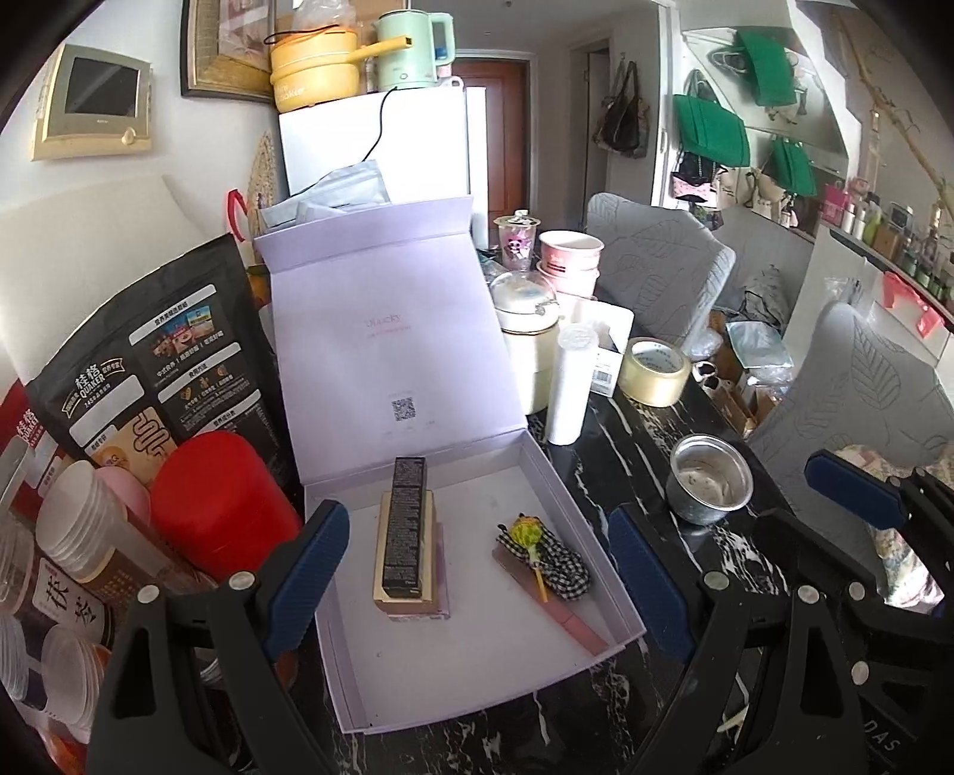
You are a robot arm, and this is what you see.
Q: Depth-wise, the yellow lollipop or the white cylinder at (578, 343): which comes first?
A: The yellow lollipop
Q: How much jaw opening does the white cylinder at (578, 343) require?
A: 42 mm
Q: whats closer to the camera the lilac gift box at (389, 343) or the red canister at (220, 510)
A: The red canister
